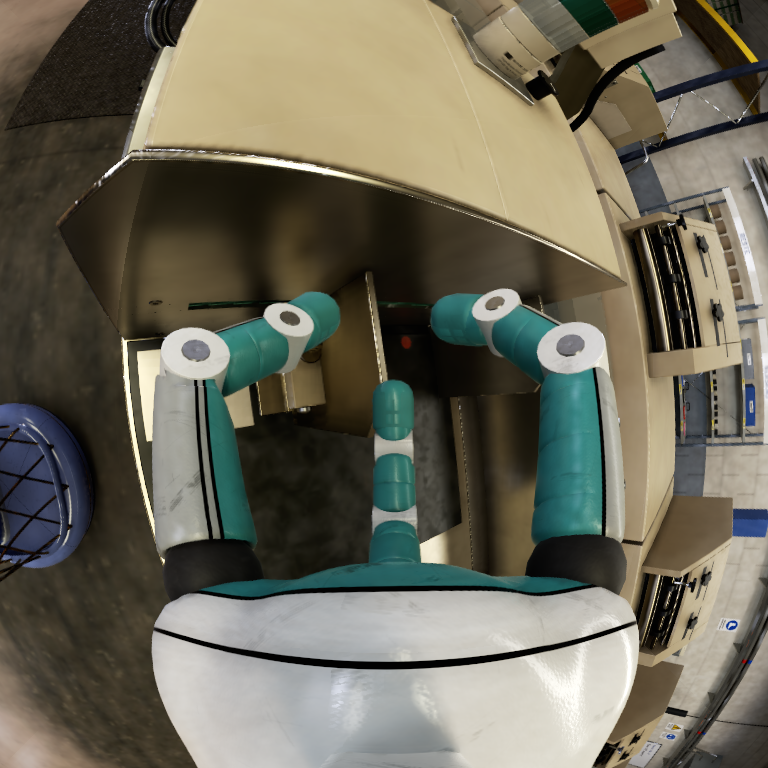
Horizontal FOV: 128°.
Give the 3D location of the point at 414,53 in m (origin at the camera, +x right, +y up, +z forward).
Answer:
(0.027, 0.291, 0.201)

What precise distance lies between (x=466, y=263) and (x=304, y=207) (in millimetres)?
188

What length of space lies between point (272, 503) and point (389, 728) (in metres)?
0.512

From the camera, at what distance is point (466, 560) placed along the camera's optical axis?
72.6cm

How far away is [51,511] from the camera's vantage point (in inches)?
26.32

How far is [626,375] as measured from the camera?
33.78 inches

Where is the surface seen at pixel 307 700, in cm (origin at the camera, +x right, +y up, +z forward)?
(-0.7, -2.7, 2.0)

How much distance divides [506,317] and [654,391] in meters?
1.156

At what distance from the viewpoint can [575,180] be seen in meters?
0.367

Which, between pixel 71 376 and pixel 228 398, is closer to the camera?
pixel 228 398

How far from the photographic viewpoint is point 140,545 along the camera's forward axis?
98.1 centimetres

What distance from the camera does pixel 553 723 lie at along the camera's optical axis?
1.9cm

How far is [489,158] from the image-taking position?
0.238 m

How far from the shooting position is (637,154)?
111.33 inches

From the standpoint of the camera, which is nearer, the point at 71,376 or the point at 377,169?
the point at 377,169

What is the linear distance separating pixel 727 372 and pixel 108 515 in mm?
5328

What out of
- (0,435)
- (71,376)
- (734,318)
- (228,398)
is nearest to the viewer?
(228,398)

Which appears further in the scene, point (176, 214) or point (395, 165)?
point (395, 165)

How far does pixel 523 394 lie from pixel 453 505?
0.904 feet

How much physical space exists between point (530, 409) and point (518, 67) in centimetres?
59.9

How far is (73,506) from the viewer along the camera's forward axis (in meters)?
0.725

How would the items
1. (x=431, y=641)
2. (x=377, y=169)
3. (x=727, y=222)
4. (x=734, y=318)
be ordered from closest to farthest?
(x=431, y=641), (x=377, y=169), (x=734, y=318), (x=727, y=222)

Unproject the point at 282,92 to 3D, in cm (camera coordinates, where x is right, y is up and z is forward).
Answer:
(-5.5, 15.9, 13.3)
